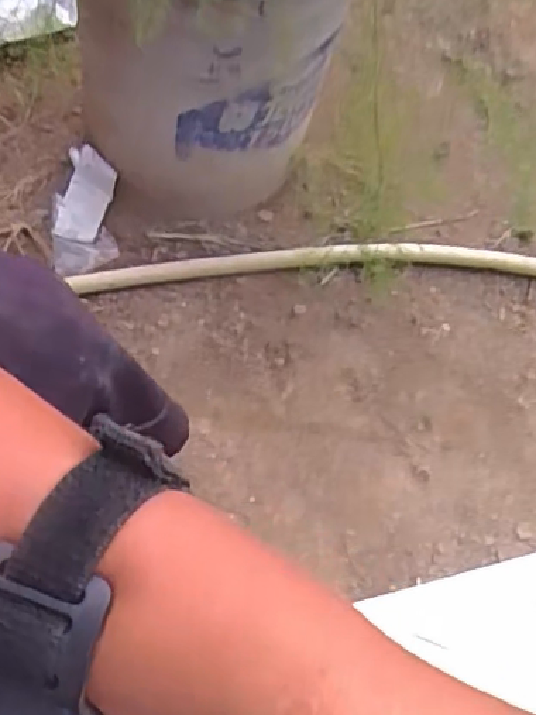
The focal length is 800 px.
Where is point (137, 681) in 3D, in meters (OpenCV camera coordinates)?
(-0.031, 0.077, 0.180)

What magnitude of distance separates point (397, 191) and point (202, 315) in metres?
0.28

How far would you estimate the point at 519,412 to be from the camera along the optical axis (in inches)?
35.34

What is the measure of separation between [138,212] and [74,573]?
0.82m

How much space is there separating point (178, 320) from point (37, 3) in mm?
497

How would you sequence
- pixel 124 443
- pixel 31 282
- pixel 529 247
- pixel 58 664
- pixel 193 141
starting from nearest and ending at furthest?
pixel 58 664
pixel 124 443
pixel 31 282
pixel 193 141
pixel 529 247

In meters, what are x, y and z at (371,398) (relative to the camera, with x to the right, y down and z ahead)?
(0.109, 0.047, 0.885)

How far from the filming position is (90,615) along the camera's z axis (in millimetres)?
181

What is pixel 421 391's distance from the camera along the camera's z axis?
89.5cm

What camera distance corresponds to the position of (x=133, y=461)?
0.20m

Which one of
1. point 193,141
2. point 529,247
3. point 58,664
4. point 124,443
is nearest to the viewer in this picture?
point 58,664

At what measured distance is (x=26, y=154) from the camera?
39.09 inches

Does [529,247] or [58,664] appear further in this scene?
[529,247]

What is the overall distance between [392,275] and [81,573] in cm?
79.9

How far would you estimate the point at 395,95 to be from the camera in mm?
1066

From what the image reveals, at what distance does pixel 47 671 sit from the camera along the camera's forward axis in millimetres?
176

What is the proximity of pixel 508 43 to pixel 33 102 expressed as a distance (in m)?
0.64

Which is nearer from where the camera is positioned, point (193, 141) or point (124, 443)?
point (124, 443)

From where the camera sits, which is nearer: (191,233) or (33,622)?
(33,622)

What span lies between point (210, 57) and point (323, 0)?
11.0 centimetres

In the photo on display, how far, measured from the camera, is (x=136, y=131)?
2.976ft

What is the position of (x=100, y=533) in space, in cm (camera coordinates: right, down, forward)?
(-4.1, 4.3, 18.7)

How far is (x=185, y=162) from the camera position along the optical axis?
91.4 cm
